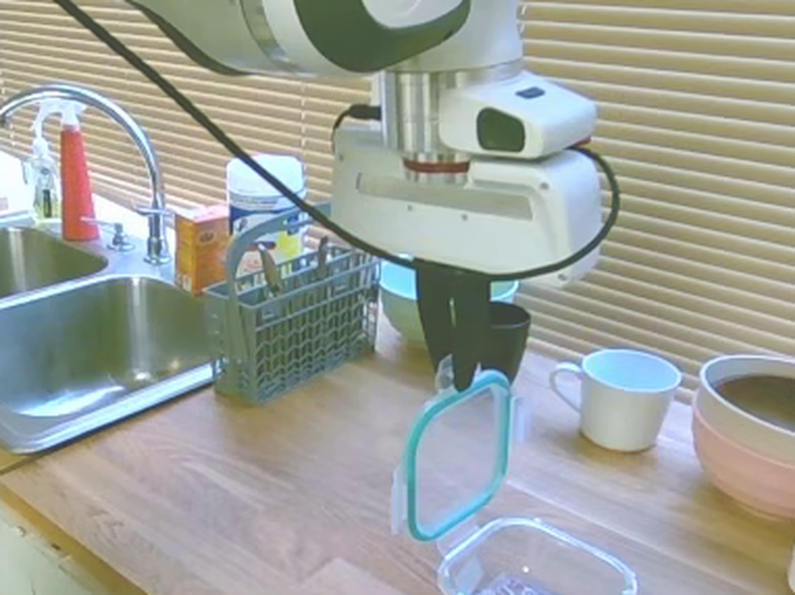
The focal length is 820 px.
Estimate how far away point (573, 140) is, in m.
0.460
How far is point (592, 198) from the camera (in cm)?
47.3
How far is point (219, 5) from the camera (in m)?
0.435
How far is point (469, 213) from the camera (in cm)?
51.6
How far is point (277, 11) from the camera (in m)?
0.399
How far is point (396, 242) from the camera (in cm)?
57.1
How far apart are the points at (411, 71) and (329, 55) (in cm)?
8.3
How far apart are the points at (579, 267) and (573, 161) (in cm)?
6.0
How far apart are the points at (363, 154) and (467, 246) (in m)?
0.100
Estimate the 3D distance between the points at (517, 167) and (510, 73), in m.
0.056
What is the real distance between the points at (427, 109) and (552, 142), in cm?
7.6
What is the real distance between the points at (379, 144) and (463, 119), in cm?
8.8
